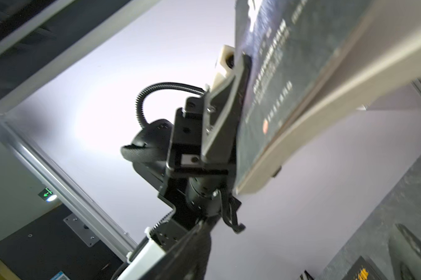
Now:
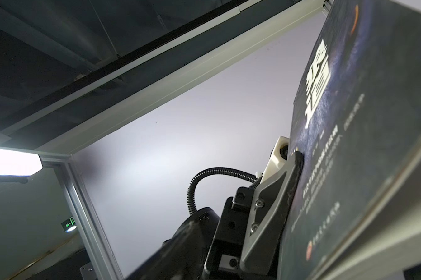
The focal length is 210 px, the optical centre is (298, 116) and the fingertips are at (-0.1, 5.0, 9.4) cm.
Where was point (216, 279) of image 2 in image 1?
[180, 173]
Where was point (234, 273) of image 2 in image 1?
[197, 167]
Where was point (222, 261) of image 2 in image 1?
[183, 159]
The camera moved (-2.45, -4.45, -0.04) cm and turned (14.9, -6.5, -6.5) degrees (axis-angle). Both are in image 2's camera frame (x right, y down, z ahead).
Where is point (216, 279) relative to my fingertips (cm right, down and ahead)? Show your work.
Match in image 1: (180, 173)
Lens distortion: small, but non-square pixels can throw off triangulation
Estimated depth ≈ 14.9 cm
Right of the camera ≈ -5.9 cm
Down from the camera ≈ 10.9 cm
From the fingertips = (right, down, depth) - fingertips = (-5.9, 10.9, 14.9) - (-0.1, 5.0, 9.4) = (-5.8, 5.9, 5.5) cm
Would the fingertips close on that exact spot? no
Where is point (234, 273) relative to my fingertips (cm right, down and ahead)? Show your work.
Match in image 1: (197, 167)
Lens distortion: small, but non-square pixels can throw off triangulation
Estimated depth ≈ 15.5 cm
Right of the camera ≈ -4.8 cm
Down from the camera ≈ 10.9 cm
From the fingertips = (right, down, depth) - fingertips = (-4.8, 10.9, 15.5) - (-0.1, 5.0, 9.4) = (-4.7, 5.9, 6.1) cm
Would the fingertips close on that exact spot? no
